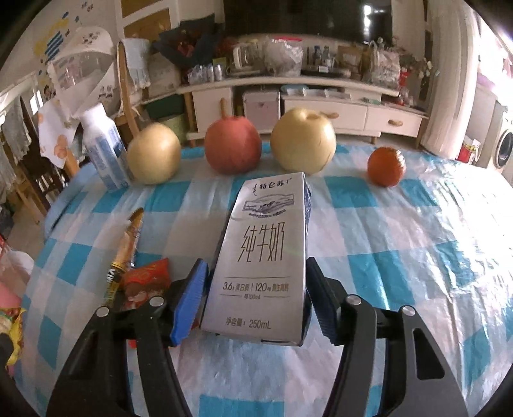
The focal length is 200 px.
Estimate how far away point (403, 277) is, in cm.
13.0
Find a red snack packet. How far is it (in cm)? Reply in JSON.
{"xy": [146, 282], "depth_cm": 12.1}
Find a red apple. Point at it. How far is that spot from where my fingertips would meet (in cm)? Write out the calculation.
Where the fingertips would meet: pixel (259, 266), depth ≈ 12.9 cm
Red apple: pixel (232, 146), depth ≈ 21.1 cm
Forward = object depth − fingertip depth = 21.1 − 12.9 = 8.2 cm
Right of the fingertips ≈ -2.9 cm
Down from the fingertips ≈ -11.0 cm
Distance = √(forward² + right² + down²) = √(8.2² + (-2.9)² + (-11.0)²) = 14.0 cm
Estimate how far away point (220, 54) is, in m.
0.956
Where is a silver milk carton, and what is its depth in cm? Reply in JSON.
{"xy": [261, 253], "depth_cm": 11.3}
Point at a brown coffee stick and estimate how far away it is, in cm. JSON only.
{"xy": [128, 244], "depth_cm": 15.9}
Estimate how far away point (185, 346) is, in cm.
10.9
